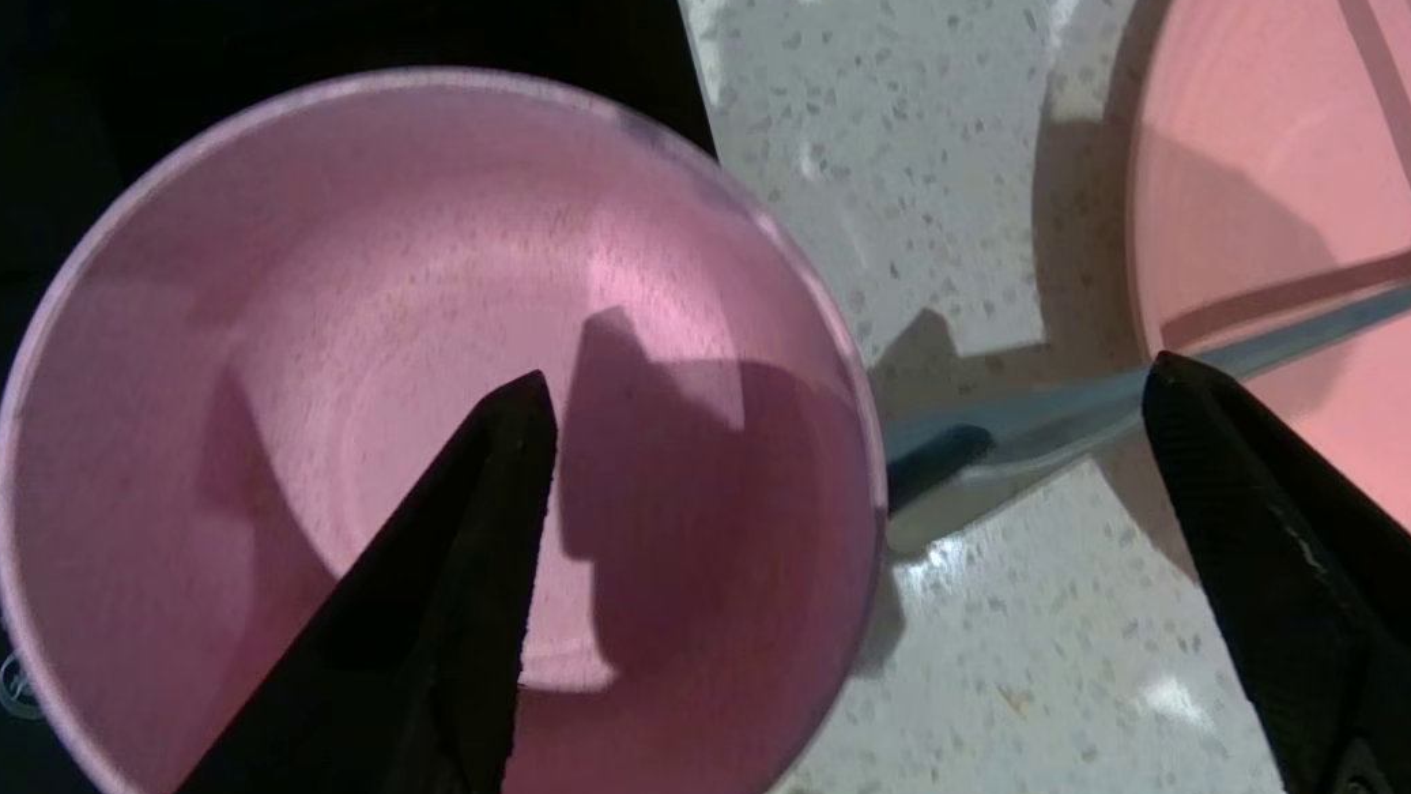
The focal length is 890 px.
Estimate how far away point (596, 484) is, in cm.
17.5
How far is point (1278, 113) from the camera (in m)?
0.187
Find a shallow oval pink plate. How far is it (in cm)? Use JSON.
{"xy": [1325, 187], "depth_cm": 19.0}
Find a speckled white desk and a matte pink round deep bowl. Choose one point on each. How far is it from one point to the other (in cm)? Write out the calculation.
Speckled white desk: at (1027, 704), depth ~ 19.7 cm
Matte pink round deep bowl: at (344, 390), depth ~ 16.7 cm
Offset in the image plane ~ 15.5 cm
Depth offset = 19.7 - 16.7 = 3.0 cm
Distance = sqrt(offset in the image plane**2 + depth offset**2) = sqrt(15.5**2 + 3.0**2) = 15.8 cm
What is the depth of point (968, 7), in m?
0.190
